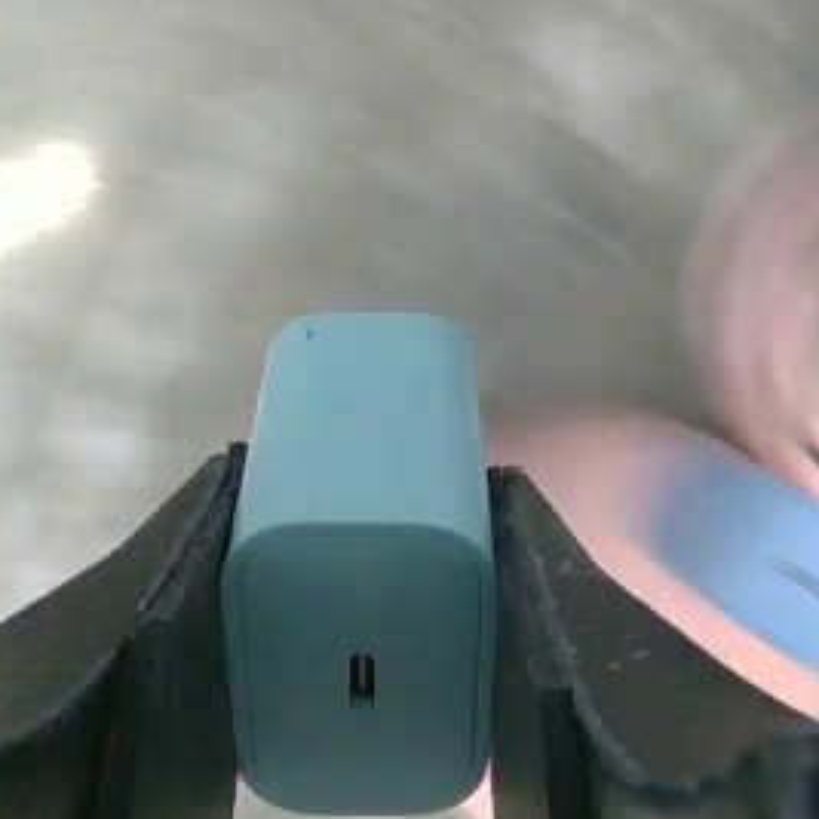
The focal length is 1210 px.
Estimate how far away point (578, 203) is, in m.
0.28
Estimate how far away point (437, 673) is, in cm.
8.4
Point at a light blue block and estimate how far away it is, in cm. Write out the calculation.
Location: (357, 569)
Opposite edges: (228, 564), (492, 564)
Size in the image = 492 - 228 = 264 px
True size ≈ 2.5 cm
Distance = focal length * true size / size in the image = 1210 * 2.5 / 264 = 11.5 cm
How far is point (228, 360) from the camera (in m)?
0.27
